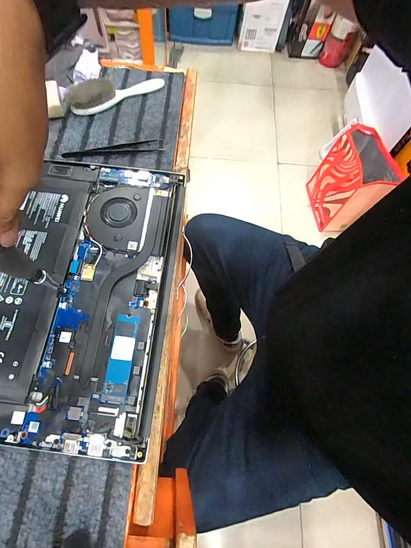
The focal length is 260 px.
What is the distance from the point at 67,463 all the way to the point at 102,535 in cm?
6.3

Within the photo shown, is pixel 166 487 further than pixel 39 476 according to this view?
Yes

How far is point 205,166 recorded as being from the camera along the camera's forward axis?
1.513 m

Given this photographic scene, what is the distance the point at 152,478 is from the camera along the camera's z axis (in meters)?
0.218

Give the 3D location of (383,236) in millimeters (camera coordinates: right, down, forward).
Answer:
(163, -32, 266)

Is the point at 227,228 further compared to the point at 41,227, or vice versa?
the point at 227,228

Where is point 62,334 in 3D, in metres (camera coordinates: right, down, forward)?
(-0.143, 0.061, 0.241)

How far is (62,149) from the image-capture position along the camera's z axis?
356 mm

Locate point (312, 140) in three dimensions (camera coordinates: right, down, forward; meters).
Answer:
(0.652, -0.821, 1.803)

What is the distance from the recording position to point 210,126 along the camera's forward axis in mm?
1609

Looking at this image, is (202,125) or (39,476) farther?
(202,125)

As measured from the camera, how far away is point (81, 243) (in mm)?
290

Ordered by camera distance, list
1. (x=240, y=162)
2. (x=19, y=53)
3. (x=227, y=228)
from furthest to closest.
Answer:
(x=240, y=162) > (x=227, y=228) > (x=19, y=53)

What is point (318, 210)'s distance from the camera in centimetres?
133.3

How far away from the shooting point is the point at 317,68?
1.978m

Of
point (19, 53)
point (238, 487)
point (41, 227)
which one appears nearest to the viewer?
point (19, 53)

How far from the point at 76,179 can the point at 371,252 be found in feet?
1.113

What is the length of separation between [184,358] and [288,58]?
2.038 metres

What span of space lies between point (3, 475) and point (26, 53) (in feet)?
0.978

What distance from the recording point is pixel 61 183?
12.34 inches

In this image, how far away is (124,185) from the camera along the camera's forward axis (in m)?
0.327

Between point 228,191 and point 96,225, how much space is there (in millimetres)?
1414

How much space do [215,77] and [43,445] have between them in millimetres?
2076
